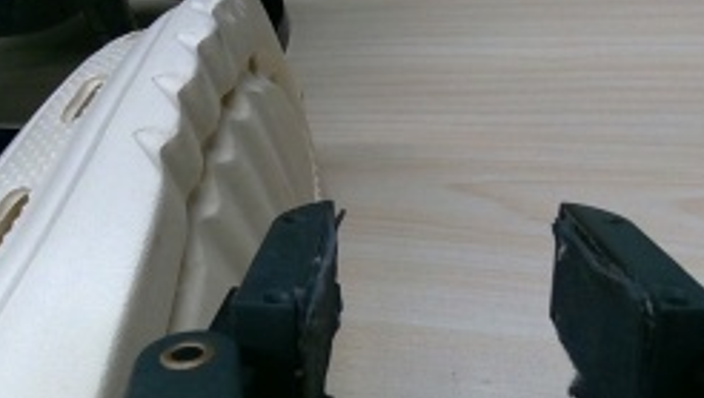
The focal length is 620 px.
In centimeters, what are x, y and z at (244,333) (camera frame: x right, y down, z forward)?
(-1.2, 1.6, 7.3)

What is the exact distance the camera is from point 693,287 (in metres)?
0.072

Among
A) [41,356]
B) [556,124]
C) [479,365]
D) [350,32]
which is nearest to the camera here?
[41,356]

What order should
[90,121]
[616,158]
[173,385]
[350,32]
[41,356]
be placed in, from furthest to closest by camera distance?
[350,32], [616,158], [90,121], [41,356], [173,385]

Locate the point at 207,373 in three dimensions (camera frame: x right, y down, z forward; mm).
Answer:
(-15, 18, 66)

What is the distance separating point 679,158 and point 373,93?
146 mm

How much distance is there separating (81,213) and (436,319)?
0.411ft

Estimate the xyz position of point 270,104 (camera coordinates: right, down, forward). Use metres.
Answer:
(-0.023, -0.027, 0.180)

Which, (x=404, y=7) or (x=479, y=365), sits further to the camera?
(x=404, y=7)

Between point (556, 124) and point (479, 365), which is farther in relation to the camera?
point (556, 124)

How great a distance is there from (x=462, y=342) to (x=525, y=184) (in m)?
0.078

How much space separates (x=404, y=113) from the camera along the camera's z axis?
11.68 inches

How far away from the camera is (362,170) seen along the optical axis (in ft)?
0.887

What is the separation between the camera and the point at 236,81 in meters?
0.162

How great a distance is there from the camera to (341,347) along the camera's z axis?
0.676ft

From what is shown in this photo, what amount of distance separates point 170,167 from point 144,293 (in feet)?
0.093

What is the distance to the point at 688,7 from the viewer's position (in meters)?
0.326

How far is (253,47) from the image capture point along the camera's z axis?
0.581ft

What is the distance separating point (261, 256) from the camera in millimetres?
85

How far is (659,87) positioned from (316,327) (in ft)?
0.838

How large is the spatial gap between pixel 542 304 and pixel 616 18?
0.200 meters

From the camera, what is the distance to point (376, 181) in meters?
0.263

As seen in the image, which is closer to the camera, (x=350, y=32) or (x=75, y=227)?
(x=75, y=227)
